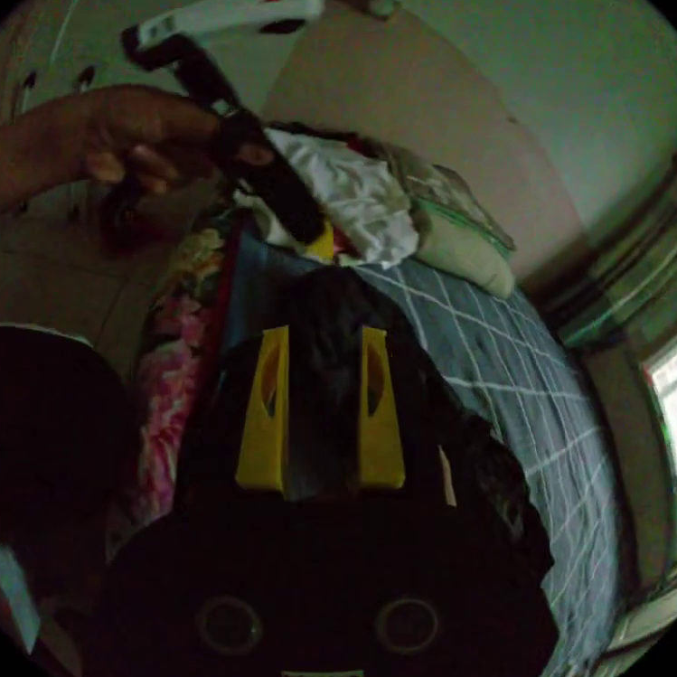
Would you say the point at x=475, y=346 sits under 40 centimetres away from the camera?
No

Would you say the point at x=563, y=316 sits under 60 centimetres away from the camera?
No

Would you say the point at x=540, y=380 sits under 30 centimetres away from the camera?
No

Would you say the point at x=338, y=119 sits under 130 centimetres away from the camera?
Yes

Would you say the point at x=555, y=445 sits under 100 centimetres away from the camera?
Yes

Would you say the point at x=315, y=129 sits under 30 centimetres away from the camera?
No

